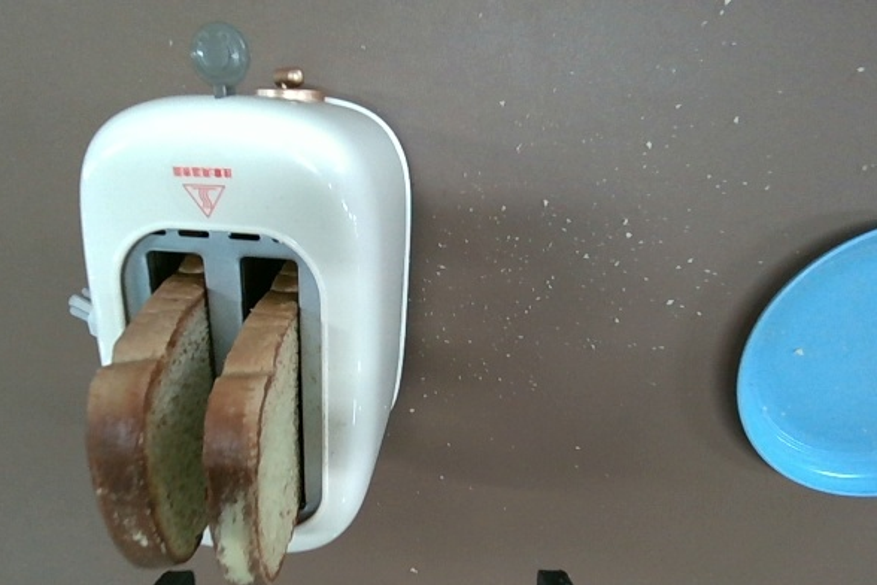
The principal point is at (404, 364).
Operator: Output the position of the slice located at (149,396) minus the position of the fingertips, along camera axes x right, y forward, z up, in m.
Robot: -0.079, 0.038, 0.051
